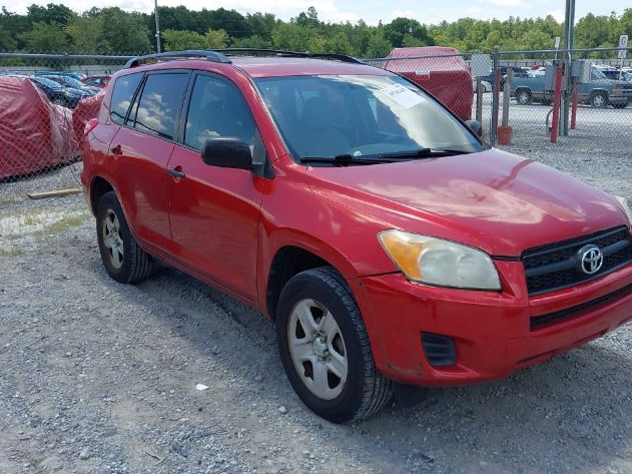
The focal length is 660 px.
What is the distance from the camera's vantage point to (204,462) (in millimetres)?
3122

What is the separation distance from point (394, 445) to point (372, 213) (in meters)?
1.13

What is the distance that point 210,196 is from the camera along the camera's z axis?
4.06 meters

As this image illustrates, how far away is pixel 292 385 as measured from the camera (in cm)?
360

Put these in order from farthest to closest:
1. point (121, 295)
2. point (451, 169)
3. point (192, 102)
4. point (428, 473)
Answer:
point (121, 295) > point (192, 102) > point (451, 169) > point (428, 473)

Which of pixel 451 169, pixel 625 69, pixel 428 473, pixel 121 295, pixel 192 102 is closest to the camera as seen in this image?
pixel 428 473

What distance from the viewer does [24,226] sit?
7.81m

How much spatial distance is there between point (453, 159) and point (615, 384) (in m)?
1.57

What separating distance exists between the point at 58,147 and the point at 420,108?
891 cm

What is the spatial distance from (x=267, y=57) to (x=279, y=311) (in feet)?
7.41

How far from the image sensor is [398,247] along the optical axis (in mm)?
2937

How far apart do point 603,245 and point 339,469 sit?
66.0 inches

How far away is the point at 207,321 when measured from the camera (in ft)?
15.8

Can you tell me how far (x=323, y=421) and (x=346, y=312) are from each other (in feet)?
2.36

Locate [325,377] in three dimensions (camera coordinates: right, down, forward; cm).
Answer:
(5, 71, 335)

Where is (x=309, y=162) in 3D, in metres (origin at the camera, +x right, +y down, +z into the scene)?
(-0.03, -0.40, 3.62)

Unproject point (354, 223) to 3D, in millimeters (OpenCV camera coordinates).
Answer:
(178, -61, 3107)

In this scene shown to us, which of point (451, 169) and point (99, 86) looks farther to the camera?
point (99, 86)

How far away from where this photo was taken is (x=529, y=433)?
328 centimetres

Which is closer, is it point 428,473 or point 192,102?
point 428,473

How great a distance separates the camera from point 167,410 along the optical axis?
3597mm

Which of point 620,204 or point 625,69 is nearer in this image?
point 620,204

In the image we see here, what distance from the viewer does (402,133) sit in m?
4.09
